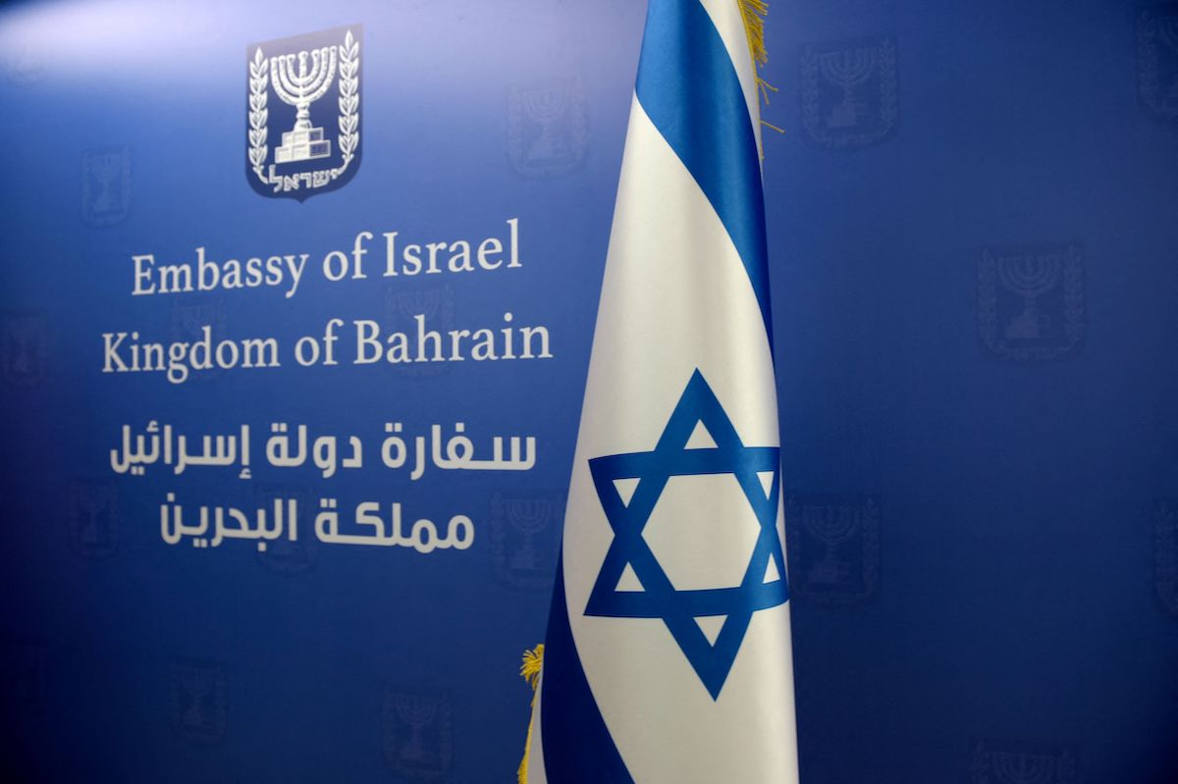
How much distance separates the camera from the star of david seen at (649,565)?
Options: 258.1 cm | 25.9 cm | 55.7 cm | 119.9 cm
119.9 cm
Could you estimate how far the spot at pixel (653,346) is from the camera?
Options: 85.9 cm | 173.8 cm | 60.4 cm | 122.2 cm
122.2 cm
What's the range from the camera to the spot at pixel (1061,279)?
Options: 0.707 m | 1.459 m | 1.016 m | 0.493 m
1.459 m
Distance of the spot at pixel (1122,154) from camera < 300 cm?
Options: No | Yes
Yes
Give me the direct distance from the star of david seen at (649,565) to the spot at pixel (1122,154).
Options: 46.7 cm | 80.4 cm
80.4 cm
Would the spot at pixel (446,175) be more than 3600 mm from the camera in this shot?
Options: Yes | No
No
